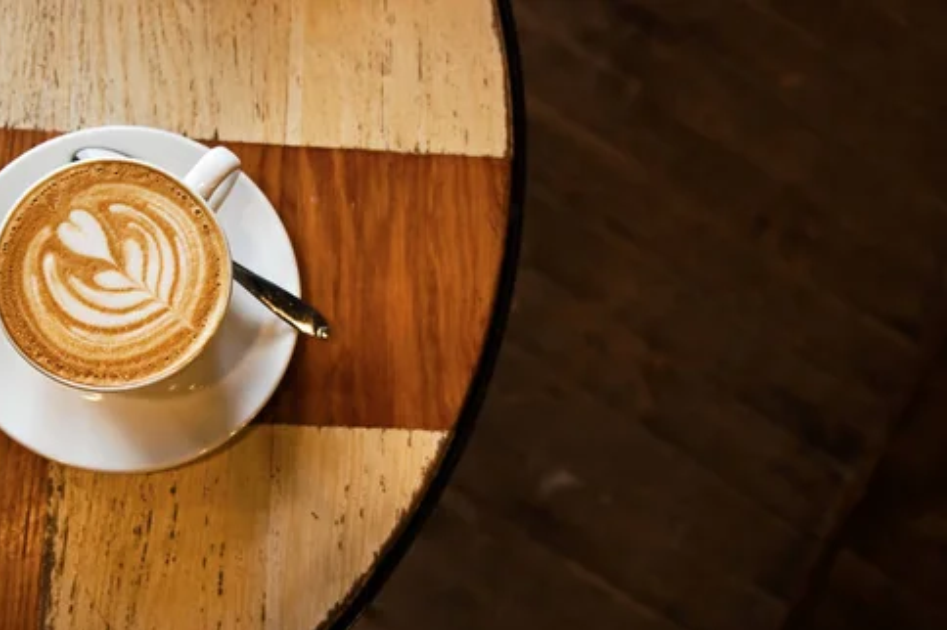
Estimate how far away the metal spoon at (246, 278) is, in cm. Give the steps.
Edge pixels: (83, 148), (330, 336)
Physical size parallel to the image plane: about 16.5 cm
Apparent size = sqrt((330 - 83)^2 + (336 - 148)^2) = 310 px
Focal length: about 1070 px
Depth = focal length * physical size / apparent size = 1070 * 16.5 / 310 = 57.0 cm
